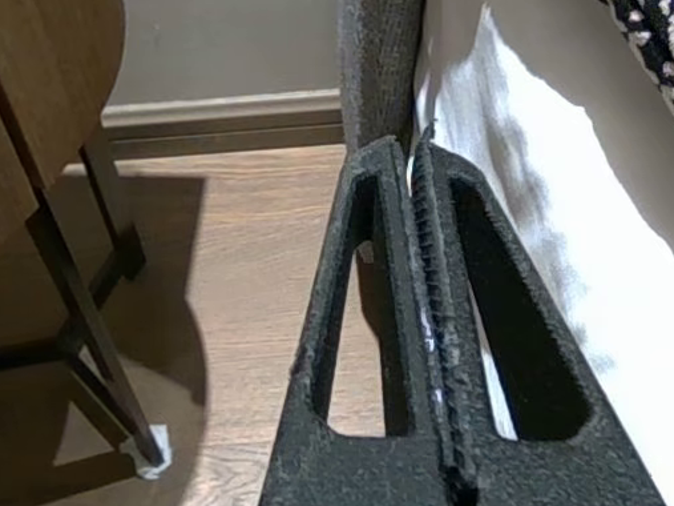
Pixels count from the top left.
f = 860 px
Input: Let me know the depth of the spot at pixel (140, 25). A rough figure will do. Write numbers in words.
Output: eighty-nine centimetres
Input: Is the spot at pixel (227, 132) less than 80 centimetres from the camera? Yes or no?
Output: no
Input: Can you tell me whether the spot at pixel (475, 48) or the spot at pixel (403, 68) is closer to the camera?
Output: the spot at pixel (475, 48)
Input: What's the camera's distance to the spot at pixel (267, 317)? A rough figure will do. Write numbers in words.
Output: ninety-four centimetres
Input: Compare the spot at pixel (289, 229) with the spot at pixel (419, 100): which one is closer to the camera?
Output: the spot at pixel (419, 100)
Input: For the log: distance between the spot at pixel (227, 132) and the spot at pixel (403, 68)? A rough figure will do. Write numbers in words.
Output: fifty-six centimetres
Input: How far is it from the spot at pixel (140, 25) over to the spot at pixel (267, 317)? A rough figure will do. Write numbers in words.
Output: thirty-four centimetres
